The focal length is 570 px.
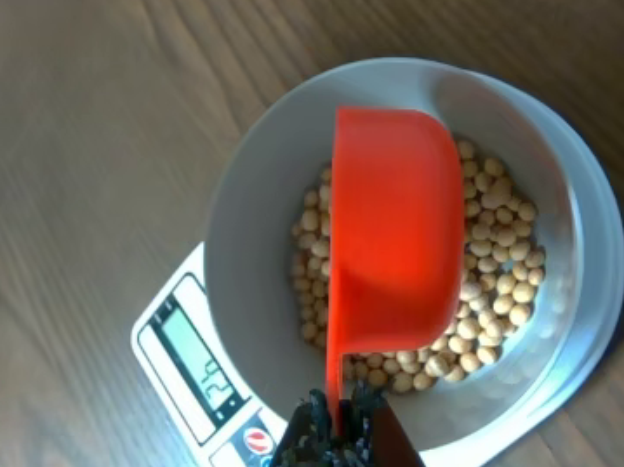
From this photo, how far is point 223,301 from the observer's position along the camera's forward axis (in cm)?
19.7

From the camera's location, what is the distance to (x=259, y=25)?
0.30 metres

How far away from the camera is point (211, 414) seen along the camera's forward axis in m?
0.27

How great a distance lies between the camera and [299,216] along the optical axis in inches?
8.81

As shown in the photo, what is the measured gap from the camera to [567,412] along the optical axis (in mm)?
215

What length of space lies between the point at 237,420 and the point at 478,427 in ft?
0.46

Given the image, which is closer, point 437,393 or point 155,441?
point 437,393

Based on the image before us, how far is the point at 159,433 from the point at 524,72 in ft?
0.84

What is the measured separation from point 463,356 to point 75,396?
244mm

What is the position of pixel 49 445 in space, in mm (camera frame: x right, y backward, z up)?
(-158, -340, -128)

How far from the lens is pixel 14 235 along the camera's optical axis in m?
0.37

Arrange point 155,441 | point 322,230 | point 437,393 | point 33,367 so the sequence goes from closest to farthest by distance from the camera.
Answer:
point 437,393 → point 322,230 → point 155,441 → point 33,367

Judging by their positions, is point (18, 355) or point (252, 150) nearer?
point (252, 150)

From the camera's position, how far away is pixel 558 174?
0.15 meters

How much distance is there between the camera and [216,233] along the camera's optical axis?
7.79 inches

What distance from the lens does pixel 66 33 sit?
1.196 feet

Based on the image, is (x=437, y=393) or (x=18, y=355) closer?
(x=437, y=393)

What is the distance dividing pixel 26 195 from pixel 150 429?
0.17 m

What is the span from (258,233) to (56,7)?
25.9 centimetres

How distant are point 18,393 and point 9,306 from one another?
0.183 ft

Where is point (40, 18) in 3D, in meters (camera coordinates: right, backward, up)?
(-0.178, -0.377, 0.142)

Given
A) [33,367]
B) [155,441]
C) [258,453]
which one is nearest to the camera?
[258,453]

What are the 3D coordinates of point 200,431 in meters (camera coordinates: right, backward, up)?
(-0.054, -0.273, -0.096)
